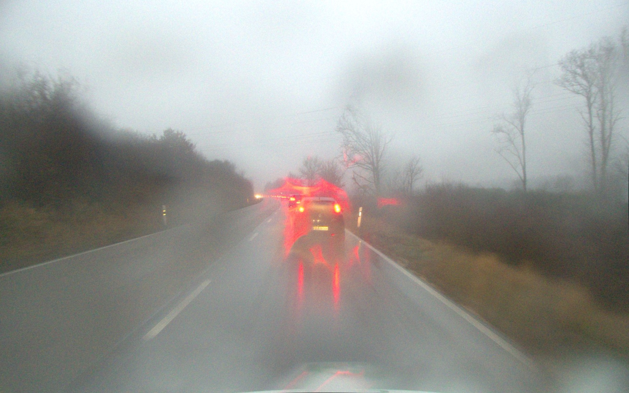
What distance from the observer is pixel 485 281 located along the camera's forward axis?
28.5 feet

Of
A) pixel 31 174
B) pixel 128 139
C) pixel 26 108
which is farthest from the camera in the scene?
pixel 128 139

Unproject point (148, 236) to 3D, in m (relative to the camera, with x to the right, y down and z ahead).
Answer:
(-6.22, 1.50, 19.24)

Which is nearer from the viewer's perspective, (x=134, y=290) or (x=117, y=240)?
(x=134, y=290)

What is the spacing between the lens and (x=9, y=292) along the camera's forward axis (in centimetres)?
804

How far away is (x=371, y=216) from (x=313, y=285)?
9.61 metres

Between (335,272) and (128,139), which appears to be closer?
(335,272)

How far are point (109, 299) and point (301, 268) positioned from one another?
8838mm

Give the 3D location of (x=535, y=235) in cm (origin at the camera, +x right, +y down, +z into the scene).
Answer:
(623, 117, 1529)

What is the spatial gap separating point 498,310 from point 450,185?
17909mm

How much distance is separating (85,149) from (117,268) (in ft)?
55.1

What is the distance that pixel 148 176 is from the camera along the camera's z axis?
3672 centimetres

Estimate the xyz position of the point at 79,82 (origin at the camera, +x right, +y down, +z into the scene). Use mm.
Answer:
(-11144, -4891, 24513)

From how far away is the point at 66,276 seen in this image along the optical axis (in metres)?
9.66

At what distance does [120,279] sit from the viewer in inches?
376

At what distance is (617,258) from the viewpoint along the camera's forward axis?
11595 millimetres

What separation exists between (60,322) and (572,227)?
44.8ft

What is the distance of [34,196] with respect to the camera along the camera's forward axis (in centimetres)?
2040

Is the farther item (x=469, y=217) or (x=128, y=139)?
(x=128, y=139)

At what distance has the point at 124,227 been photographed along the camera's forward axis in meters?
23.1

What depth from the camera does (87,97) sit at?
2473cm

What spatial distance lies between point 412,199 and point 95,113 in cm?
1704

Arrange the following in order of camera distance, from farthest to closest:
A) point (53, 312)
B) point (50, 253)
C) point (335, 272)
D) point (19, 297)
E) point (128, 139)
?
1. point (128, 139)
2. point (335, 272)
3. point (50, 253)
4. point (19, 297)
5. point (53, 312)
